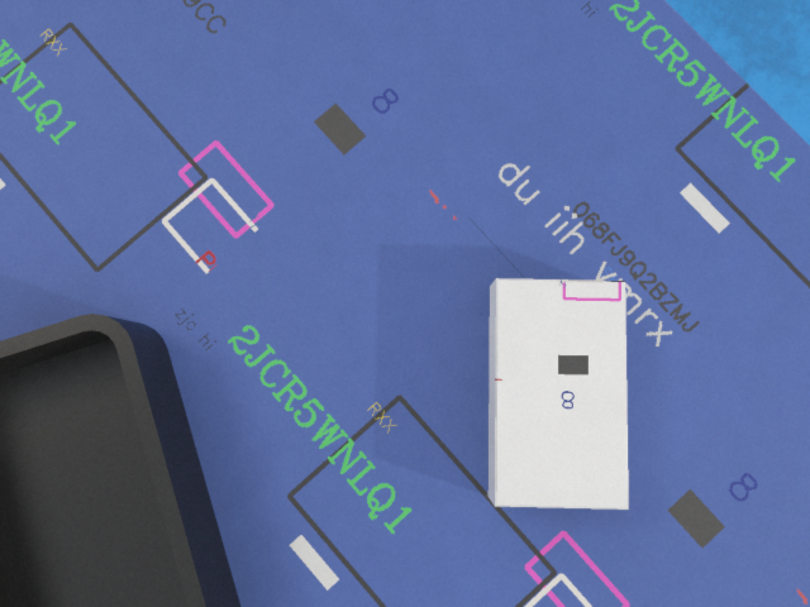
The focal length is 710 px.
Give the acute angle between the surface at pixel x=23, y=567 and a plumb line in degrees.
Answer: 90
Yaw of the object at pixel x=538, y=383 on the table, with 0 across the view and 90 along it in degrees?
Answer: 89
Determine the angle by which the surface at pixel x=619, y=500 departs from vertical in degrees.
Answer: 90
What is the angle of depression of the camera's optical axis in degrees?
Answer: 84
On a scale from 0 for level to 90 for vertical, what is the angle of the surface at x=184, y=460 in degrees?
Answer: 90
